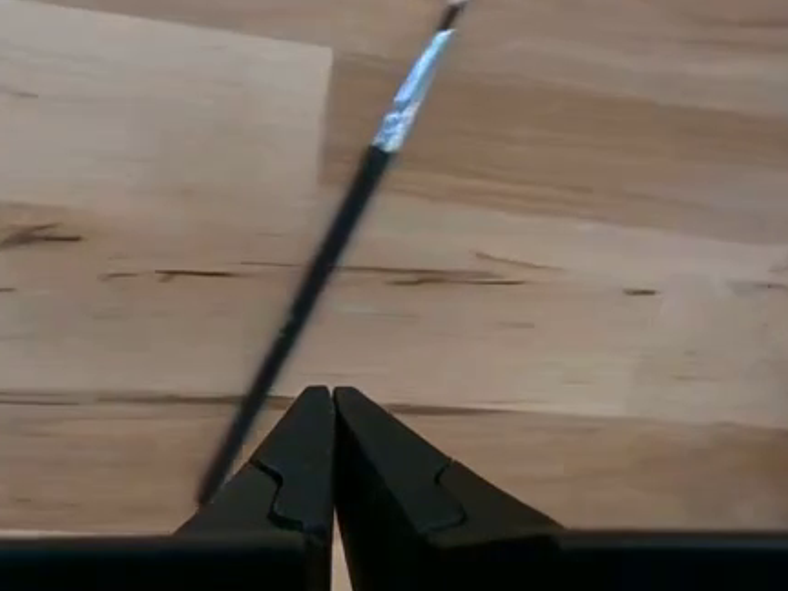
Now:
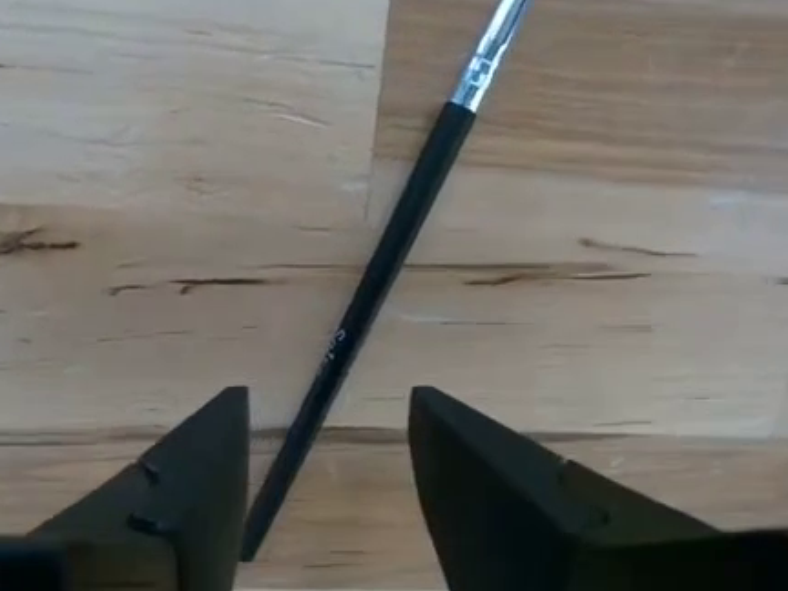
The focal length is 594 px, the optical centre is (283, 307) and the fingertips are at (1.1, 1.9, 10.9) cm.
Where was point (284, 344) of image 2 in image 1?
[242, 326]
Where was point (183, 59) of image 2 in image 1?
[173, 100]
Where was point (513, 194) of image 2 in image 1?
[423, 215]
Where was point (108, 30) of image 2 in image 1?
[117, 74]
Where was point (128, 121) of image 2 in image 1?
[128, 144]
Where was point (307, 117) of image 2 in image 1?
[267, 149]
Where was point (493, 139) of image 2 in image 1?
[408, 172]
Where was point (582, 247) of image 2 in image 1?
[477, 258]
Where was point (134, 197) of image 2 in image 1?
[129, 203]
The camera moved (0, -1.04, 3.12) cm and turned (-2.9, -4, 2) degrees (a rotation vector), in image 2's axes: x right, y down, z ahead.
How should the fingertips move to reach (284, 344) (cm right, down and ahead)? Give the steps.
Same point in image 1: (242, 326)
Lens distortion: small
Without the rotation = (242, 326) rotated by (2.9, 4, -2) degrees = (284, 297)
Shift in y = 297 - 344 = -47 px
Pixels from centre = 297 - 307 = -10 px
Depth = (focal length × move down - pixels from centre × move ahead) / shift = (594 × (-1.04) - (-10) × 3.12) / (-47) = (-617.76 - (-31.2)) / (-47) = -586.56 / (-47) = 12.5 cm
Right of the camera = (x - centre x) × depth / focal length = (284 - 283) × 12.5 / 594 = 0.0 cm
Down from the camera = (y - centre y) × depth / focal length = (344 - 307) × 12.5 / 594 = 0.8 cm
Offset = (right, down, depth) - fingertips = (0.0, 0.8, 12.5) - (1.1, 1.9, 10.9) = (-1.1, -1.1, 1.6) cm
If I closed now, would that point be between the fingertips? no
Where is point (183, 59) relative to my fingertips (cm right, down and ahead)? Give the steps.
Same point in image 1: (173, 100)
Lens distortion: small
Without the rotation = (173, 100) rotated by (2.9, 4, -2) degrees = (206, 71)
Shift in x = 206 - 183 = 23 px
Pixels from centre = 206 - 283 = -77 px
Depth = (focal length × move right - pixels from centre × move ahead) / shift = (594 × 0 - (-77) × 3.12) / 23 = (0 - (-240.24)) / 23 = 240.24 / 23 = 10.4 cm
Right of the camera = (x - centre x) × depth / focal length = (183 - 283) × 10.4 / 594 = -1.8 cm
Down from the camera = (y - centre y) × depth / focal length = (59 - 307) × 10.4 / 594 = -4.3 cm
Offset = (right, down, depth) - fingertips = (-1.8, -4.3, 10.4) - (1.1, 1.9, 10.9) = (-2.9, -6.2, -0.5) cm
If I closed now, would that point be between the fingertips? no
